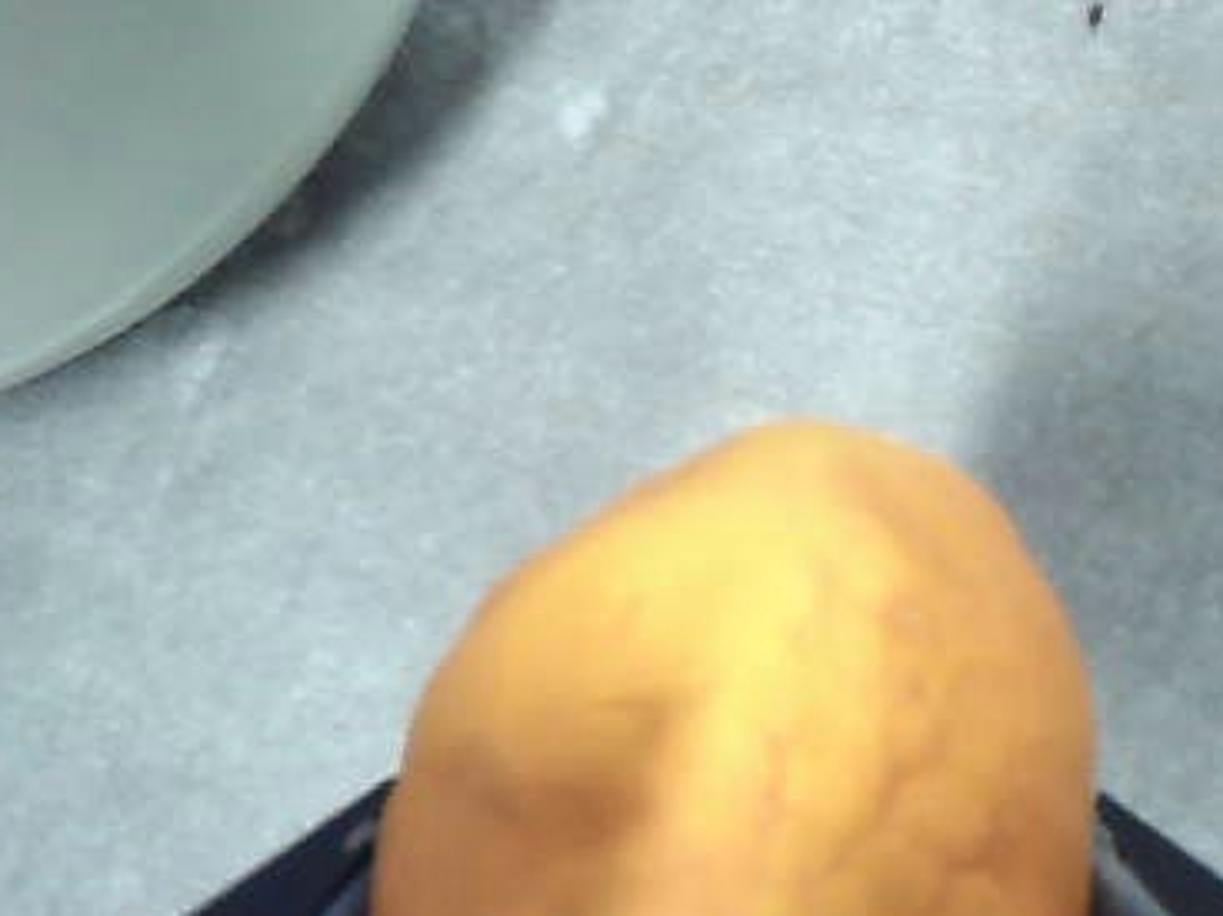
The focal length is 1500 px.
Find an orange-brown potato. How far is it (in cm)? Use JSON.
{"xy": [731, 874], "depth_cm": 8.6}
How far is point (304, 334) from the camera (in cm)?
26.5
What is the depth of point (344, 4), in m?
0.221
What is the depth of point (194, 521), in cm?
26.6
